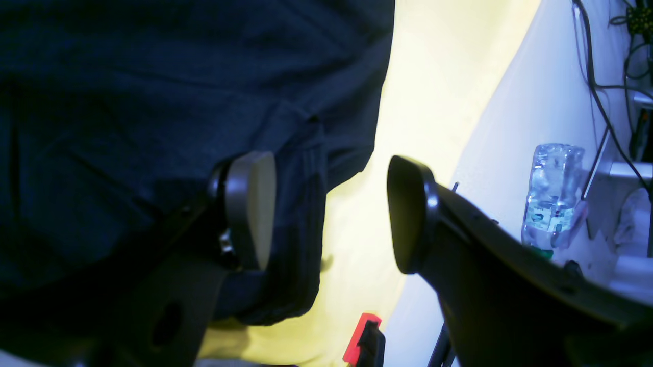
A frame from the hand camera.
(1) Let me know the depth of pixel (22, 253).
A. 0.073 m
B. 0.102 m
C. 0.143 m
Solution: C. 0.143 m
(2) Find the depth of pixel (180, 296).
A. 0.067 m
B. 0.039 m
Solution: A. 0.067 m
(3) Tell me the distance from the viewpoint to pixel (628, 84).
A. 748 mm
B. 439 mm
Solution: A. 748 mm
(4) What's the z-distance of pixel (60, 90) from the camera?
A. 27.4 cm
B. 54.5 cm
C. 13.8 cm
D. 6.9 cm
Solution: C. 13.8 cm
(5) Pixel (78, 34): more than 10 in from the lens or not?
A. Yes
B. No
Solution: B. No
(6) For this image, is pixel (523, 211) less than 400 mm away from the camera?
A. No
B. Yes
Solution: A. No
